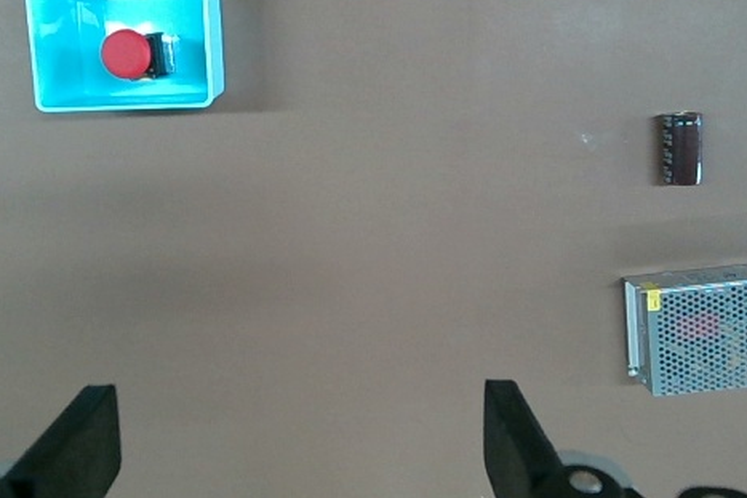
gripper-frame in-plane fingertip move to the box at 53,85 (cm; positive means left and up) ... [23, 9]
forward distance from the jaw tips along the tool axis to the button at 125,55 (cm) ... 32
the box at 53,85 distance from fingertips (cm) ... 44
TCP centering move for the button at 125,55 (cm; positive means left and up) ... [16, 12]
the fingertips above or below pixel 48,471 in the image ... above
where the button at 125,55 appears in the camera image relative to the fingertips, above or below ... above
